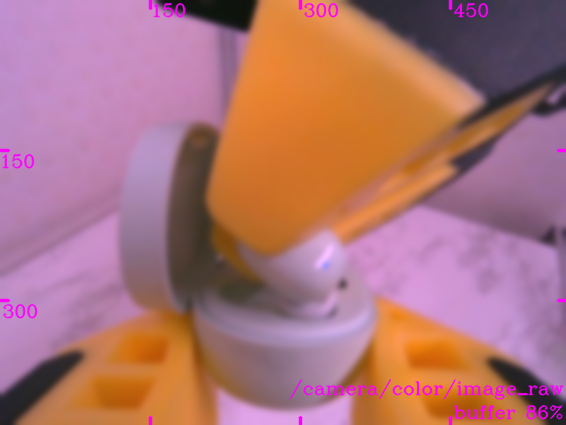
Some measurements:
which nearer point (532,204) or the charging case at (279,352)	charging case at (279,352)
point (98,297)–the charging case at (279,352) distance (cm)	48.7
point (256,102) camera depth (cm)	4.7
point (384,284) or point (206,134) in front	point (206,134)
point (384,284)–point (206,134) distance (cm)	47.7
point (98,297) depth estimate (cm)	46.4
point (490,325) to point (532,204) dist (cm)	31.3
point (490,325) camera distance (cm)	44.8
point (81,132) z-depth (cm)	56.1
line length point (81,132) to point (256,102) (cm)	61.9
